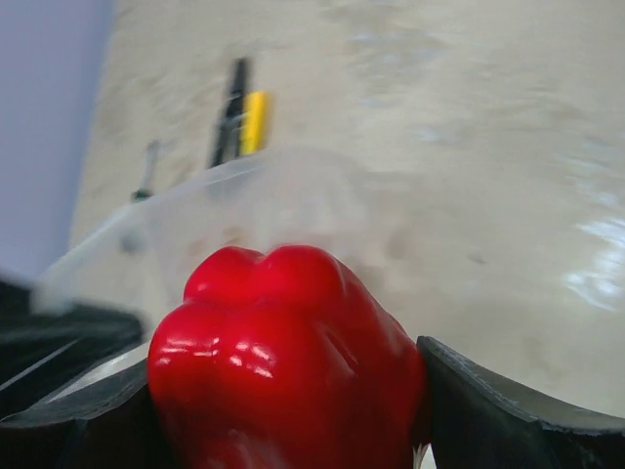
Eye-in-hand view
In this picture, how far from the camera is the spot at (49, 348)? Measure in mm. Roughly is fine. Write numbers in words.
Two hundred one millimetres.
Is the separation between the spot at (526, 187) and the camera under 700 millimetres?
Yep.
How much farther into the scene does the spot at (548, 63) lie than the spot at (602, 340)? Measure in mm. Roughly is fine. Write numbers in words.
Forty-two millimetres.
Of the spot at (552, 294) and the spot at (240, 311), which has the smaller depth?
The spot at (240, 311).
